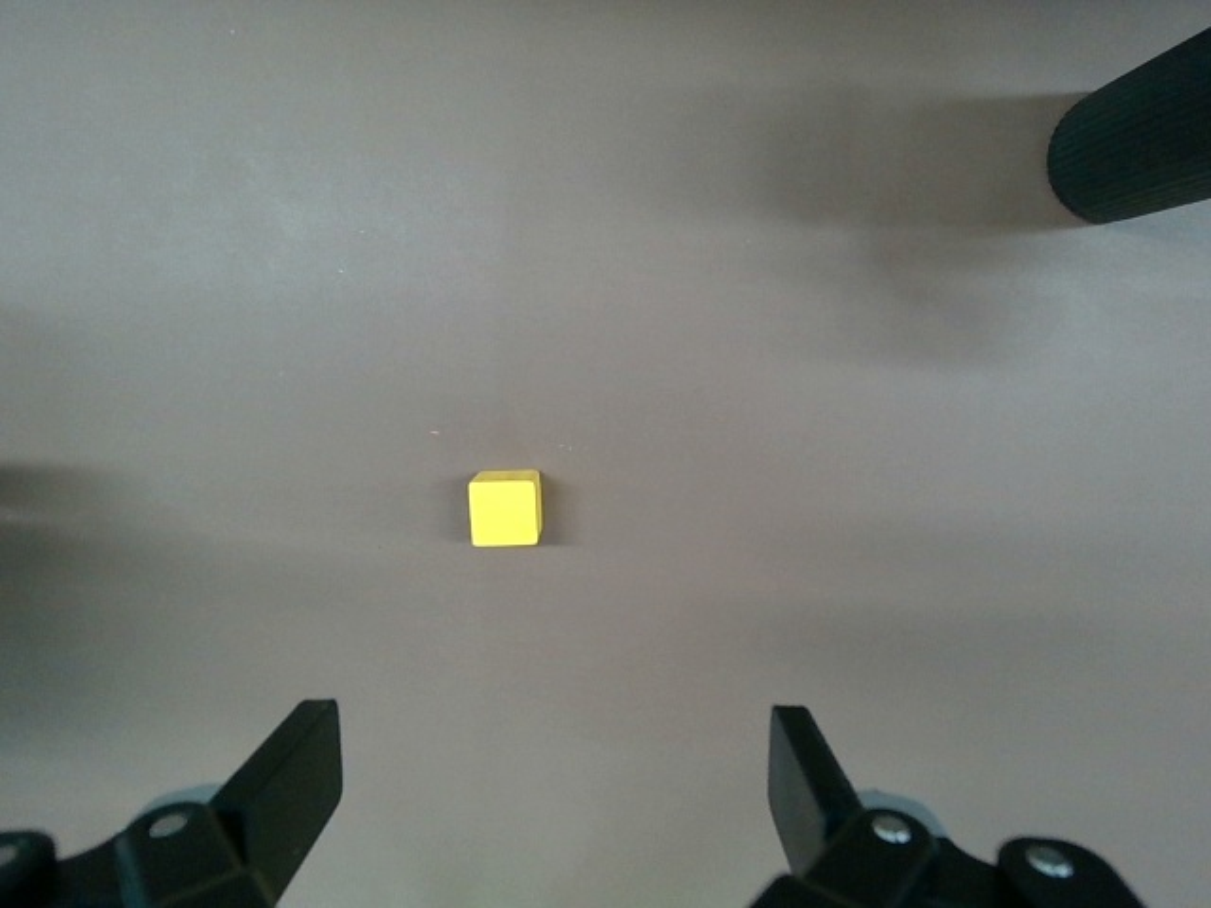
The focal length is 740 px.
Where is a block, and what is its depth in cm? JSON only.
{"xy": [502, 496], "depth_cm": 53.7}
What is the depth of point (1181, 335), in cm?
56.0
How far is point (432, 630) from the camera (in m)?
0.615
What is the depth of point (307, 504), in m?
0.601
